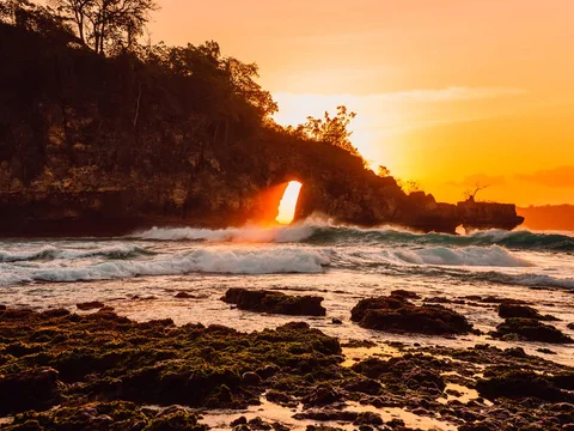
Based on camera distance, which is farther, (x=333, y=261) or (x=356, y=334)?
(x=333, y=261)

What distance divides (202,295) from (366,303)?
4829 mm

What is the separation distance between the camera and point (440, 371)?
6.06 m

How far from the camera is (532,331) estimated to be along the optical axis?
8.32 metres

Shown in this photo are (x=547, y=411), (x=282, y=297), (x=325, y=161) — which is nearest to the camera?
(x=547, y=411)

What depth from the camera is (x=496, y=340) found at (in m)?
8.18

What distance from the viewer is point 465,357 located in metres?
6.82

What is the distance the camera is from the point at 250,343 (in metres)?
6.93

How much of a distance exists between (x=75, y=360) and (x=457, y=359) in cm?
539

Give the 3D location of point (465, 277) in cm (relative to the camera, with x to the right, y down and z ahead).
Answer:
(699, 242, 1780)

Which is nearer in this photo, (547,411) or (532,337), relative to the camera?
(547,411)

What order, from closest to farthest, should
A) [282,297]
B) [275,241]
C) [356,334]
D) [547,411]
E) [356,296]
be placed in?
[547,411], [356,334], [282,297], [356,296], [275,241]

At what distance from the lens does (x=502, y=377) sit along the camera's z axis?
215 inches

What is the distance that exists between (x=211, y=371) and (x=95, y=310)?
19.1 ft

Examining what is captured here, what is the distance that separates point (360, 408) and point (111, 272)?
13605mm

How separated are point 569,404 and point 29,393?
19.3 feet

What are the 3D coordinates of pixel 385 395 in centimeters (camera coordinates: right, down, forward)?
(111, 204, 508)

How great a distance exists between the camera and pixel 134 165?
40.1 meters

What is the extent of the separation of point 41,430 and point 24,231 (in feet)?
126

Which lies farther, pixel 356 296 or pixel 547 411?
pixel 356 296

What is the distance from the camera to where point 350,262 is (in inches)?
835

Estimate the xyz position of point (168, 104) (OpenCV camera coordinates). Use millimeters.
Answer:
(-12324, -11435, 45331)

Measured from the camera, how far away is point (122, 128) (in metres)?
40.6
